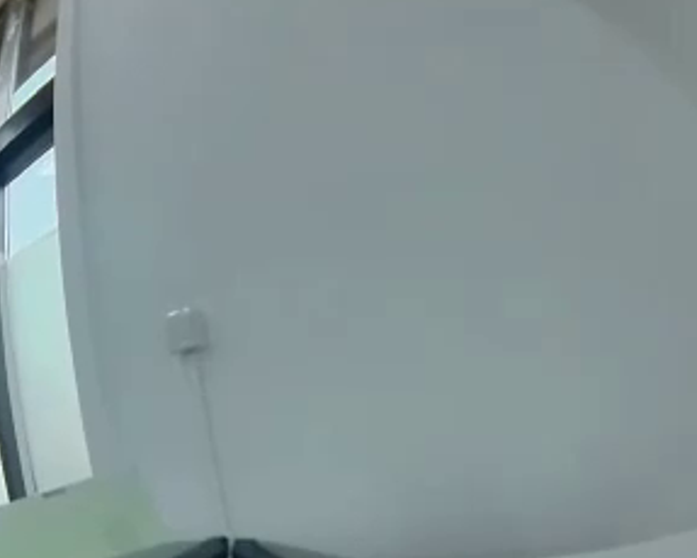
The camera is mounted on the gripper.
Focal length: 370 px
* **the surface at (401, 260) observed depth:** 27 in
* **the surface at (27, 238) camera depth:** 54 in
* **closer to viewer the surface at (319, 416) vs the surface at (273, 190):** The surface at (319, 416)
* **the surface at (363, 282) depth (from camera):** 28 in
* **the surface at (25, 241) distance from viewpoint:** 54 in
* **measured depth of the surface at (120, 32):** 40 in
